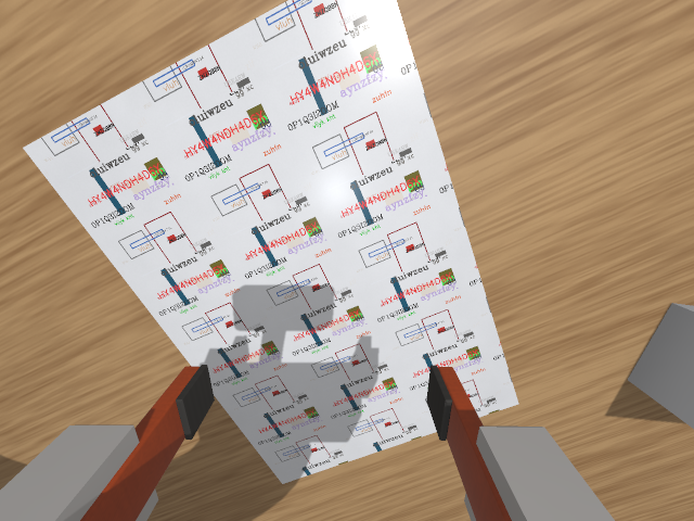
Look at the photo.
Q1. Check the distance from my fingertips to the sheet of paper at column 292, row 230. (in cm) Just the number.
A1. 9.6

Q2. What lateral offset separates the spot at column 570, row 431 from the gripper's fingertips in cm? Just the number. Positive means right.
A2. +19.5

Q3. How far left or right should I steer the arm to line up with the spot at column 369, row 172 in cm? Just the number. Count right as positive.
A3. +2.2

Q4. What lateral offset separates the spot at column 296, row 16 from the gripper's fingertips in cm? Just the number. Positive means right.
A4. -1.5

